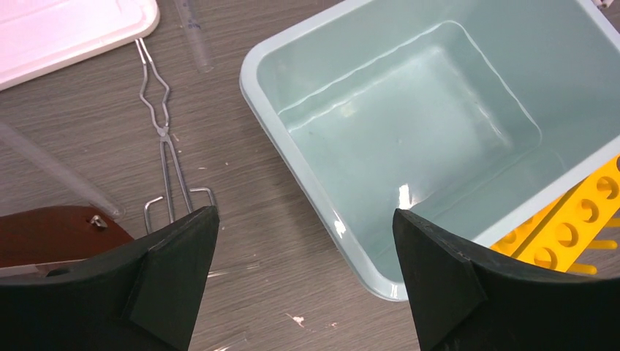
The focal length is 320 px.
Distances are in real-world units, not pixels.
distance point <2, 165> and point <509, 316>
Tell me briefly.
That's roughly 473 mm.

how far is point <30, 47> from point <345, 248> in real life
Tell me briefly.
Somewhere around 432 mm.

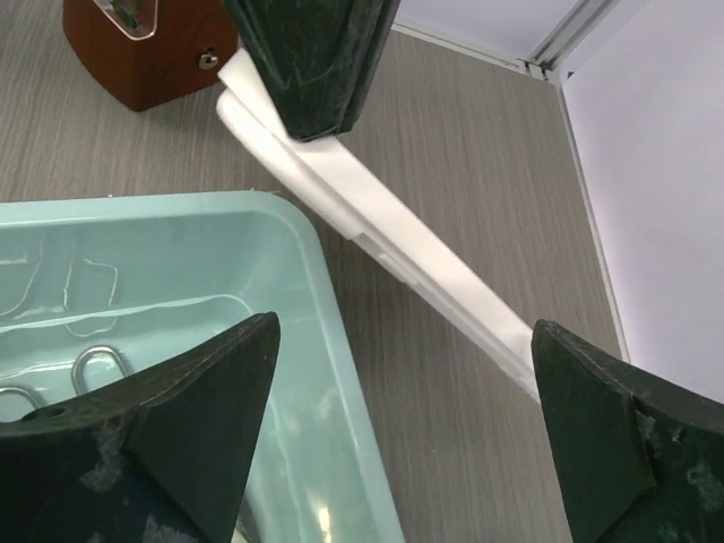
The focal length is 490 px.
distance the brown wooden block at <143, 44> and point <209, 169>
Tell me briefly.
That's roughly 97 mm.

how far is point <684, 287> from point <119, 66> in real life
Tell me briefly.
Somewhere around 538 mm.

